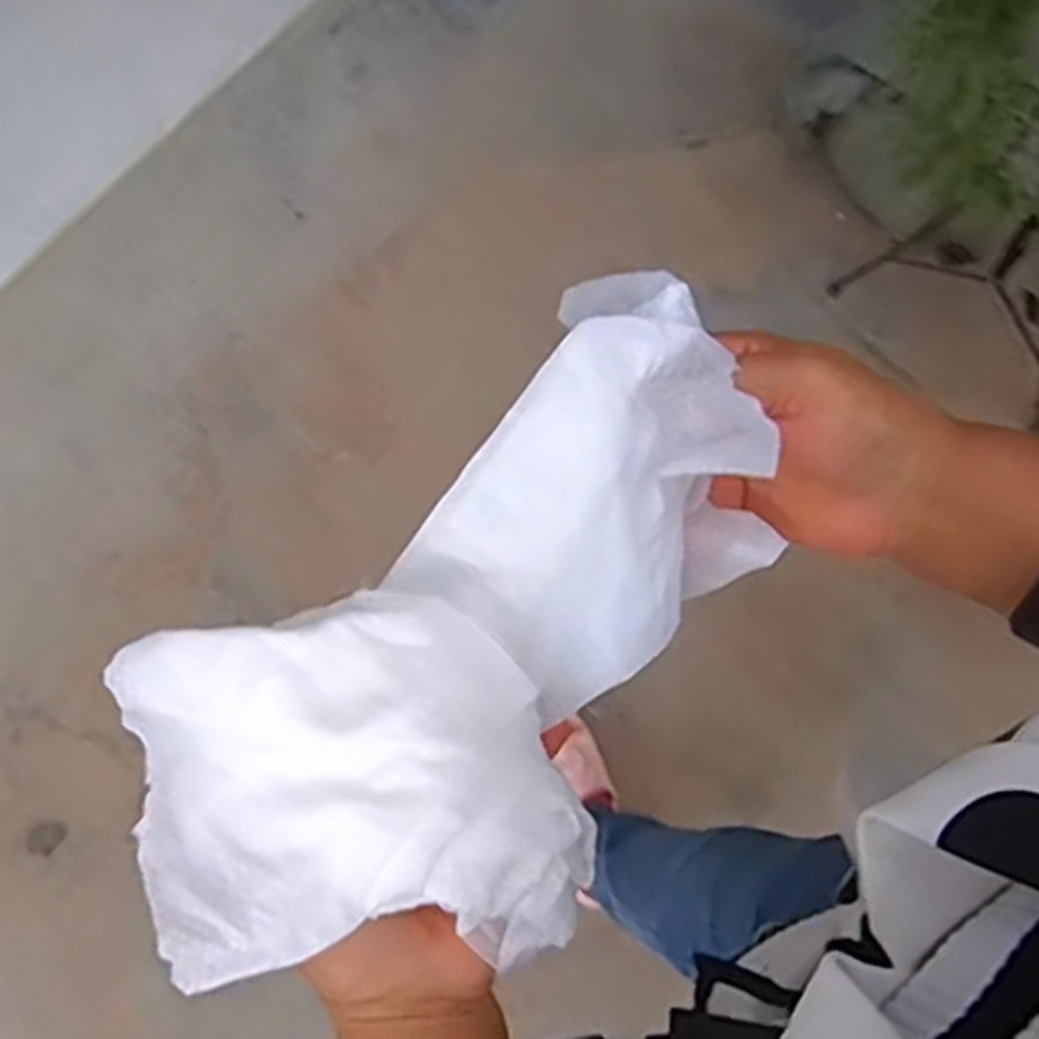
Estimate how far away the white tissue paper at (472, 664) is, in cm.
37.3
